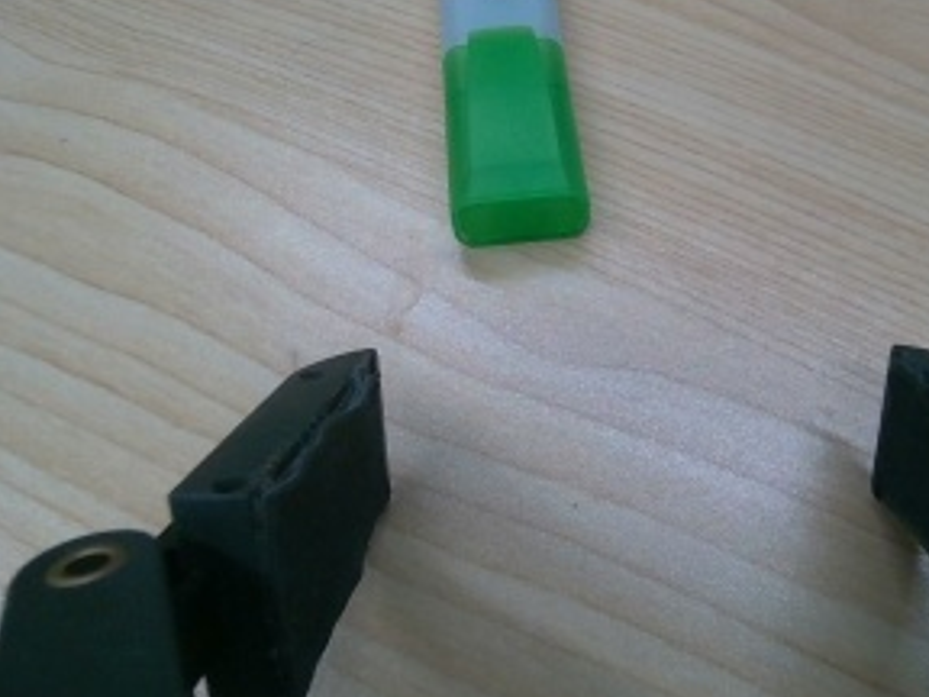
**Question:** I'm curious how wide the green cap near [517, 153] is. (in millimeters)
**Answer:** approximately 22 millimeters

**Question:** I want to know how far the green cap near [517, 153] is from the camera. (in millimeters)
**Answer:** approximately 123 millimeters

